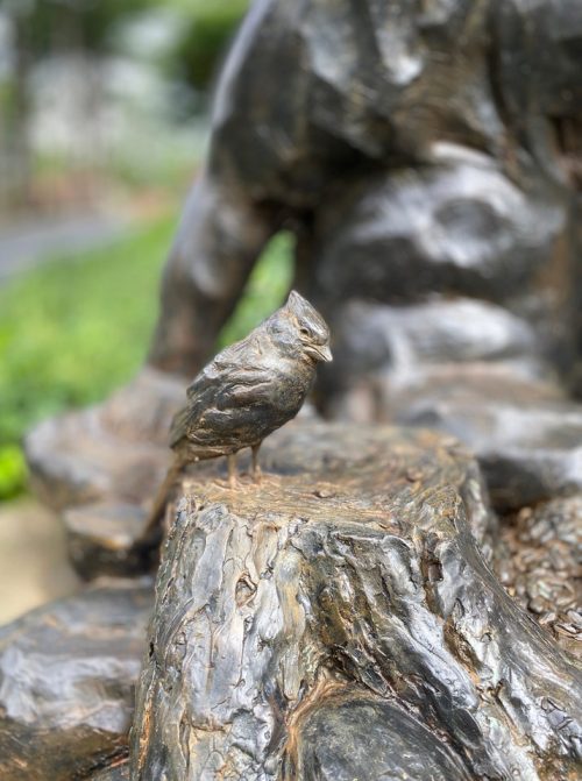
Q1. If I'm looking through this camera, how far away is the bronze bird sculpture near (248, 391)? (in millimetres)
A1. 841 mm

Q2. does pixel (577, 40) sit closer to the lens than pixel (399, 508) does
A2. No

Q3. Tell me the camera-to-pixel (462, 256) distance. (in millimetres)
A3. 1184 mm

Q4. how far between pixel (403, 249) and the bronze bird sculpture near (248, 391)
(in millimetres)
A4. 389 mm

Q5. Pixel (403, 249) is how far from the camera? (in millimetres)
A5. 1192 mm

